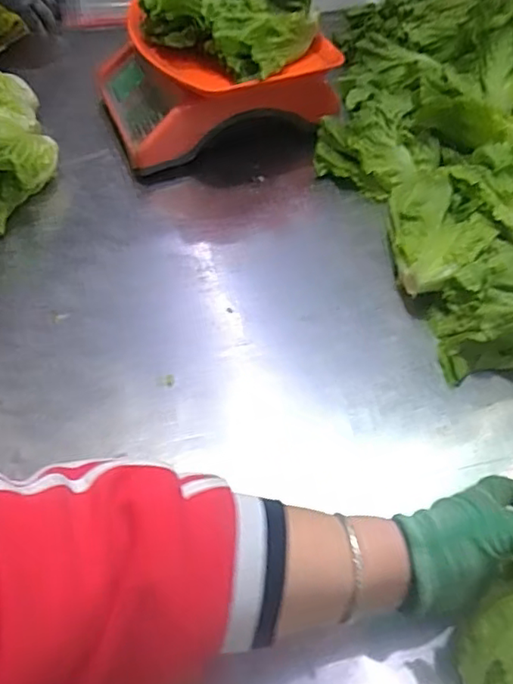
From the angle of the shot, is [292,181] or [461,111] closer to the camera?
[461,111]

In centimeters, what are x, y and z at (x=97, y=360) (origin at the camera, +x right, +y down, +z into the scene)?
(-16.2, 1.8, 60.0)

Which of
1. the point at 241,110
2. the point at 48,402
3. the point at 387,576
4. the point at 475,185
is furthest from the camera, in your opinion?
the point at 241,110

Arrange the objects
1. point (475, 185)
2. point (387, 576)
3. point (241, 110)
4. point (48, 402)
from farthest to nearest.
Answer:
point (241, 110)
point (475, 185)
point (48, 402)
point (387, 576)

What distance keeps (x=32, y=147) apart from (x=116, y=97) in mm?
184

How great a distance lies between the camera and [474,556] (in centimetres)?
36.9

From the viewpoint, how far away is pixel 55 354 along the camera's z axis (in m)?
0.601

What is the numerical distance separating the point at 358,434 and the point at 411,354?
0.114 meters

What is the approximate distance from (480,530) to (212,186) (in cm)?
55.9

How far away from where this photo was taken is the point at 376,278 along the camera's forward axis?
2.199ft

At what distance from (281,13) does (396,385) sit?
1.568ft

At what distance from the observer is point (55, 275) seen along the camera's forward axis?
2.212ft

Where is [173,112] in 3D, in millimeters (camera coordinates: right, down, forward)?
(-103, -285, 722)

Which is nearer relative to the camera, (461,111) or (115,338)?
(115,338)

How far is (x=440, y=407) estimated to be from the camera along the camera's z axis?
569 millimetres

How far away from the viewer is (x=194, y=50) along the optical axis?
2.370 ft

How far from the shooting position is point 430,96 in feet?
2.266

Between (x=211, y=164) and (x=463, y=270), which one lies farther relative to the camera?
(x=211, y=164)

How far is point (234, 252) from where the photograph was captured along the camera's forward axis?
2.317 ft

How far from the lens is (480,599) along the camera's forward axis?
40.4 cm

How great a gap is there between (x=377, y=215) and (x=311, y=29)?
0.834ft

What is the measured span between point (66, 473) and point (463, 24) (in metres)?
0.905

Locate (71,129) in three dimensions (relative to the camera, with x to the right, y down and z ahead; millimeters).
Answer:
(-284, -328, 894)
